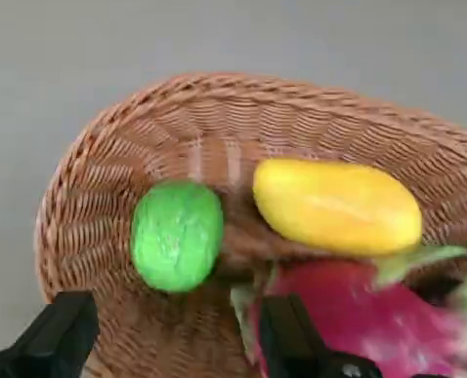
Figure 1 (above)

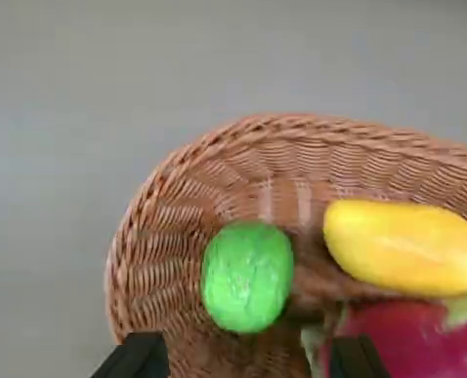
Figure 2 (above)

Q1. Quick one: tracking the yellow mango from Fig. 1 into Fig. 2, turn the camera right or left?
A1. right

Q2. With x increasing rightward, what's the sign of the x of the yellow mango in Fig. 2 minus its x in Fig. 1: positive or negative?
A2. positive

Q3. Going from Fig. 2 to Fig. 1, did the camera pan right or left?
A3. right

